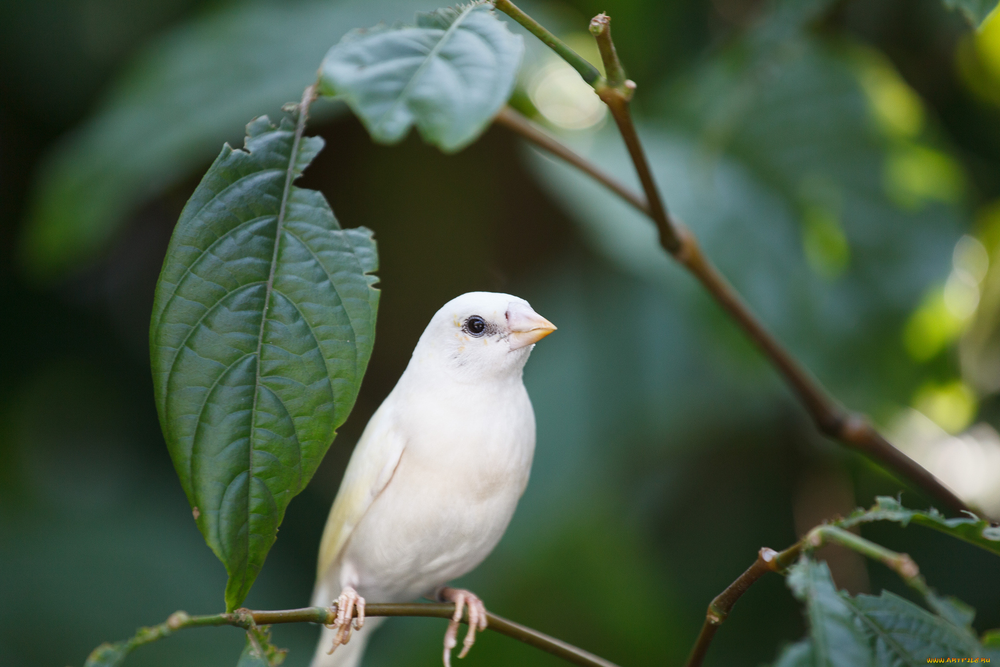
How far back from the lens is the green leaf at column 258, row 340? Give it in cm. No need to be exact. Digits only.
20
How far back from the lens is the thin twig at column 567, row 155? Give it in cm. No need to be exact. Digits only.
28
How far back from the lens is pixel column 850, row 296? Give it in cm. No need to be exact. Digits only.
39
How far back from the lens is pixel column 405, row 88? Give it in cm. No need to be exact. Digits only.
19
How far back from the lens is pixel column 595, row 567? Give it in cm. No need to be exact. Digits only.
39
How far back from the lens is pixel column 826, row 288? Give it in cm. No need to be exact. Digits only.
38
